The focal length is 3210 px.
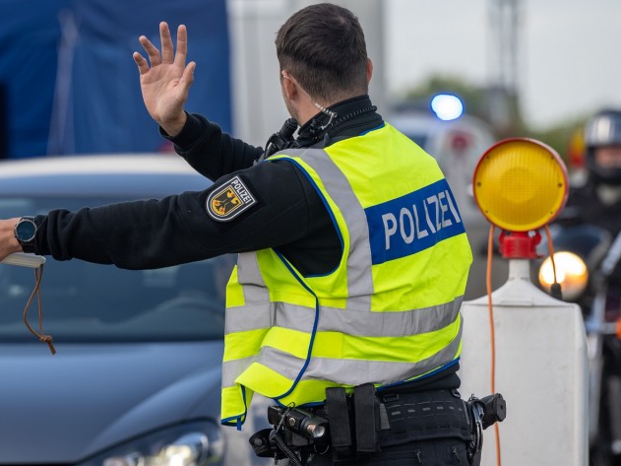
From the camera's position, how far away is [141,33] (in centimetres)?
3223

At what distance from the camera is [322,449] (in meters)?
6.81

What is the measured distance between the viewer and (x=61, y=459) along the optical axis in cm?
907

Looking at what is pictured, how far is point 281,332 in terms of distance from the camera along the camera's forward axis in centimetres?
685

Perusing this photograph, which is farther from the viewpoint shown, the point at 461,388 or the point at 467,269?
the point at 461,388

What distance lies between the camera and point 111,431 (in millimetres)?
9257

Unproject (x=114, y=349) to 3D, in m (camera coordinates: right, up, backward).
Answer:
(-0.64, -0.38, -10.50)

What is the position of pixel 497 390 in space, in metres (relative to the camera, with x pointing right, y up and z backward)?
(0.51, -0.43, -8.83)

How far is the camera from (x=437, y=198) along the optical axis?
23.3 ft

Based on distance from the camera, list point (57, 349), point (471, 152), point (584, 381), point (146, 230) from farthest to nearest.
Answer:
1. point (471, 152)
2. point (57, 349)
3. point (584, 381)
4. point (146, 230)

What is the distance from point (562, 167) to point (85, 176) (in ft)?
12.9

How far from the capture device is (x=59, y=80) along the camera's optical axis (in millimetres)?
32967

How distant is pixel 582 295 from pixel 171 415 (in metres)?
5.23

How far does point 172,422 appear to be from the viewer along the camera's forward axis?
9.37 m

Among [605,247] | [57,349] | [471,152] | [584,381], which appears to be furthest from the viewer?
[471,152]

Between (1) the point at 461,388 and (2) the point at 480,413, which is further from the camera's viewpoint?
(1) the point at 461,388

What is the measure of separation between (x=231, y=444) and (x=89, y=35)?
23923 mm

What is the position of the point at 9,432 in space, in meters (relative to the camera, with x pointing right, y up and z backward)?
(-0.87, -0.58, -9.25)

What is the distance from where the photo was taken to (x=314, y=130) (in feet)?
23.0

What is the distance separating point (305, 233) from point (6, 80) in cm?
2720

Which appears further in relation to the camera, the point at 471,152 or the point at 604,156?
the point at 471,152

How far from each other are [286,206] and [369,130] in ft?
1.51

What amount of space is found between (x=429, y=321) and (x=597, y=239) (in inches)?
301
